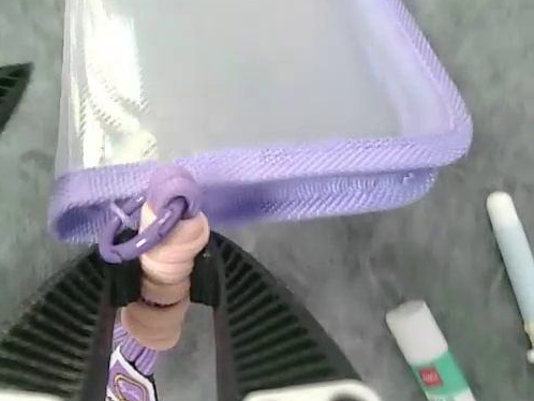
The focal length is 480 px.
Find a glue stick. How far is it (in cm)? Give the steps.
Pixel: (420, 340)
Opposite edges: (416, 378), (452, 358)
Apparent size = sqrt((452 - 416)^2 + (378 - 358)^2) = 41 px
Real size ≈ 1.9 cm
Depth = focal length * real size / apparent size = 480 * 1.9 / 41 = 22.2 cm
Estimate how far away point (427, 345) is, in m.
0.222
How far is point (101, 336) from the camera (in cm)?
9.5
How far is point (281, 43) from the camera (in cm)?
26.2
